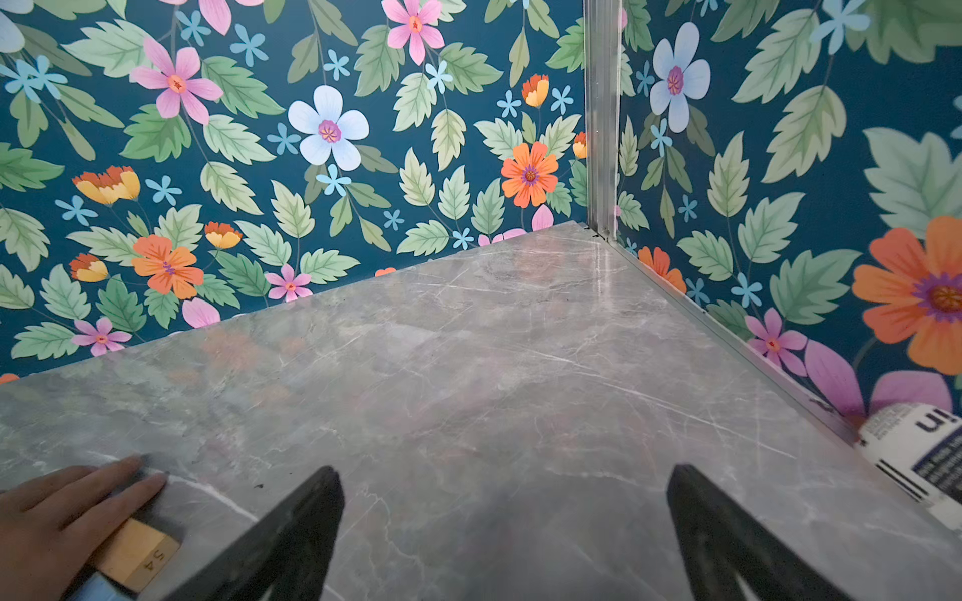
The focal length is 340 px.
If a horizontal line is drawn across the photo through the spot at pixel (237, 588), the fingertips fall above it.
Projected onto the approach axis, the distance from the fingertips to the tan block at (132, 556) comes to 57 mm.
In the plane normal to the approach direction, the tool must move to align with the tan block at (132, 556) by 227 mm to the left and 141 mm down.
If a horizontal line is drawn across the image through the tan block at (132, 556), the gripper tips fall above it.
